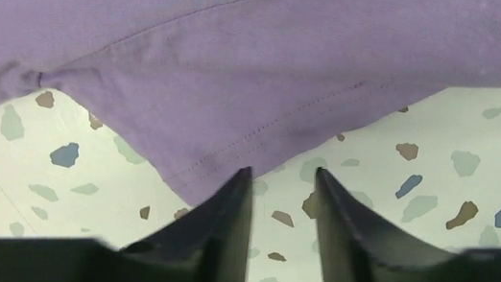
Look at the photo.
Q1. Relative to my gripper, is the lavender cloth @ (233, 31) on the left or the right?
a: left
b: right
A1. a

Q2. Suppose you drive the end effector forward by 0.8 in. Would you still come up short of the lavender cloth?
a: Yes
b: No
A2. a

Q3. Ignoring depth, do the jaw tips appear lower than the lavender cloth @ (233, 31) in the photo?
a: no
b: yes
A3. b

